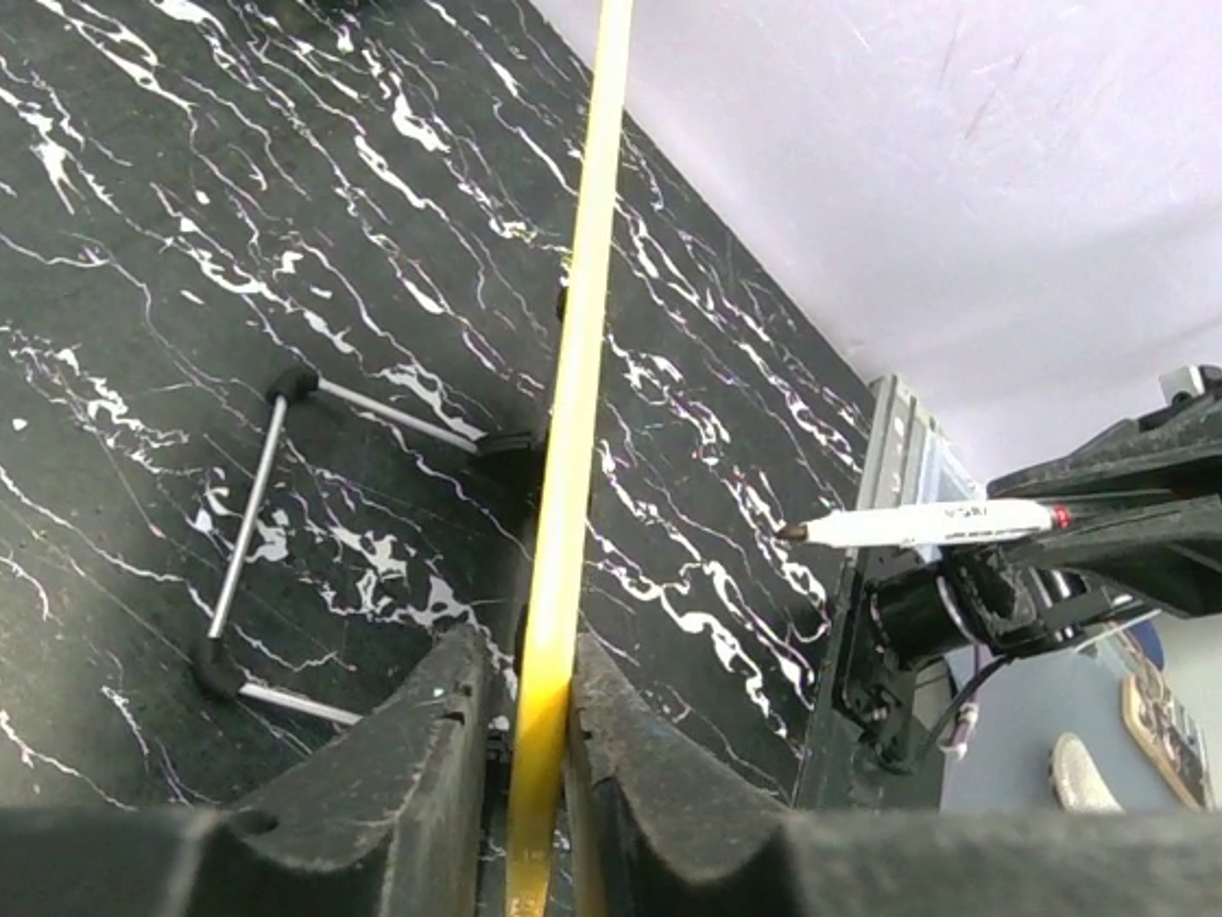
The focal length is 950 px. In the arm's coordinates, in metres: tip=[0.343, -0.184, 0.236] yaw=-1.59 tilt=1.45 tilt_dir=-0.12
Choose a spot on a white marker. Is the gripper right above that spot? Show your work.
White marker: pixel (998, 518)
Spot straight below the gripper: (83, 870)
Offset right in the image ≈ 0.126 m
Offset up in the image ≈ 0.059 m
Image right, in the arm's axes = (cos(yaw), sin(yaw)) = (cos(-1.59), sin(-1.59)) = (-0.019, -1.000)
Image up, in the arm's axes = (-sin(yaw), cos(yaw)) = (1.000, -0.019)
Move = offset right × image right + offset up × image up = 0.126 × (-0.019, -1.000) + 0.059 × (1.000, -0.019) = (0.057, -0.127) m
New position = tip + move = (0.343, -0.184) + (0.057, -0.127) = (0.400, -0.311) m
Distance to move = √(0.057² + (-0.127)²) = 0.139 m
Lined up (within 0.02 m)? 0.139 ≥ 0.02, so no
